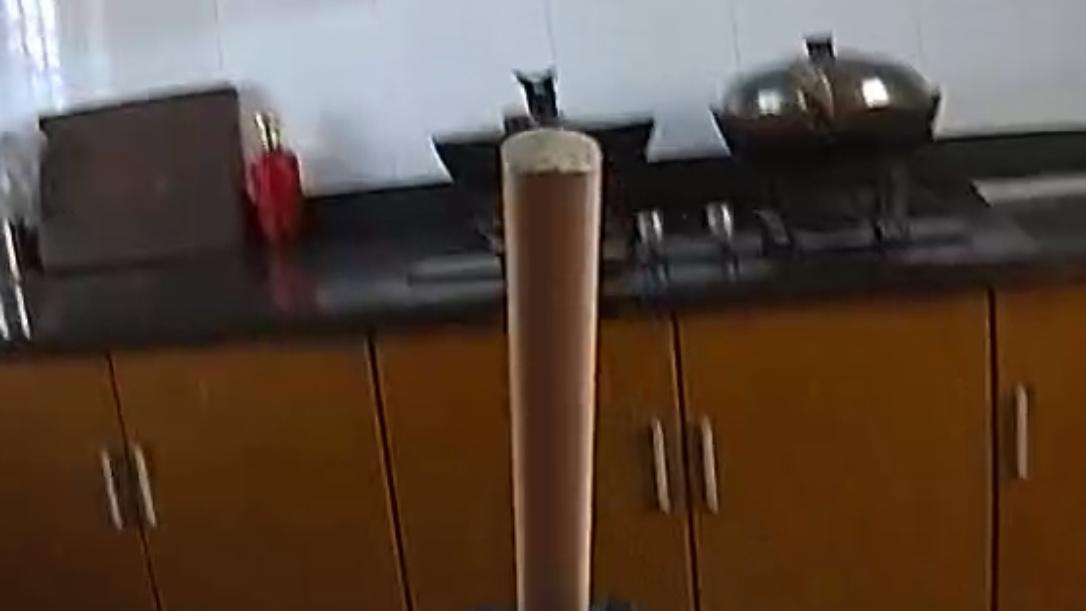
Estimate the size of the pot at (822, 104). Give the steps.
Real size ≈ 30.0 cm
Opposite edges: (716, 105), (934, 87)
Apparent size = √((934 − 716)² + (105 − 87)²) = 219 px
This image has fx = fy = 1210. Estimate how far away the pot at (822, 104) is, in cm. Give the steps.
Distance from the camera = focal length × real size ÷ apparent size = 1210 × 30.0 ÷ 219 = 165.8 cm
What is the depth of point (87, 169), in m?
2.087
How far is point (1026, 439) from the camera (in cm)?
138.8
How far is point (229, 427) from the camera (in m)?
1.565
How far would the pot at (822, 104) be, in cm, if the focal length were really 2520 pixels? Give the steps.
Distance from the camera = focal length × real size ÷ apparent size = 2520 × 30.0 ÷ 219 = 345.2 cm
